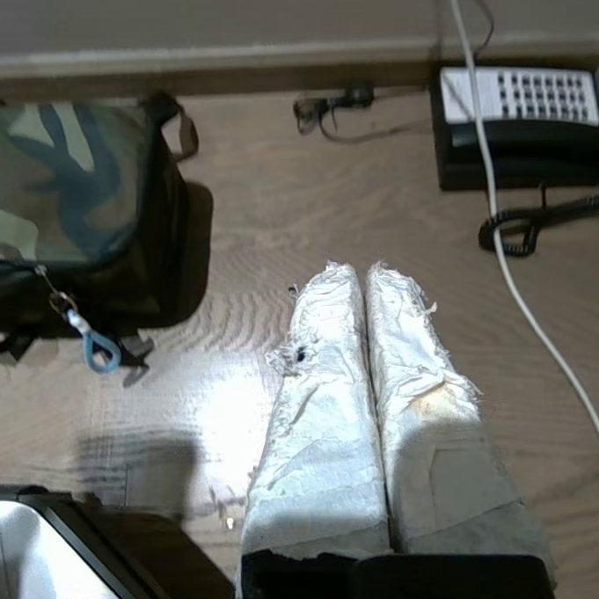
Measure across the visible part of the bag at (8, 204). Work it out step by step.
True span ≈ 29.7 cm
Edge pixels: (7, 105), (11, 358)
Span in pixels = sqrt((11 - 7)^2 + (358 - 105)^2) = 253 px
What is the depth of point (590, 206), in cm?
69.8
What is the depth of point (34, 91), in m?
0.771
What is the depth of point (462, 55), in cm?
72.3
